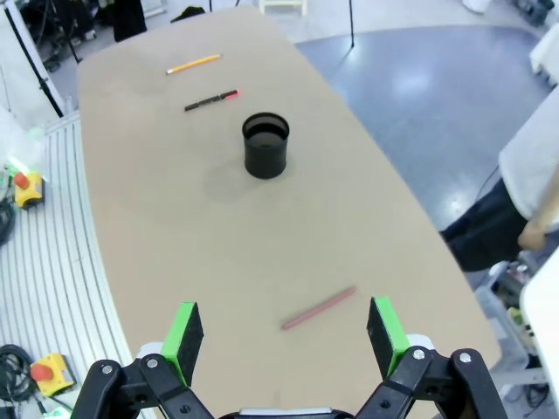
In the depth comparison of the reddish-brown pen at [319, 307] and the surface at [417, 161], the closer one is the reddish-brown pen at [319, 307].
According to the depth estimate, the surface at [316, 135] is 657 millimetres from the camera.
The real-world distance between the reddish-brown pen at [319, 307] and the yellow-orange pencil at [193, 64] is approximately 664 millimetres.
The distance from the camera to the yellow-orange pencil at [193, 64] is 736 millimetres.
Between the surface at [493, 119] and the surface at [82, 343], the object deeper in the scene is the surface at [493, 119].
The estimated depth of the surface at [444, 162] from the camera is 1816 millimetres.
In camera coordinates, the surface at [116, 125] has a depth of 650 millimetres.
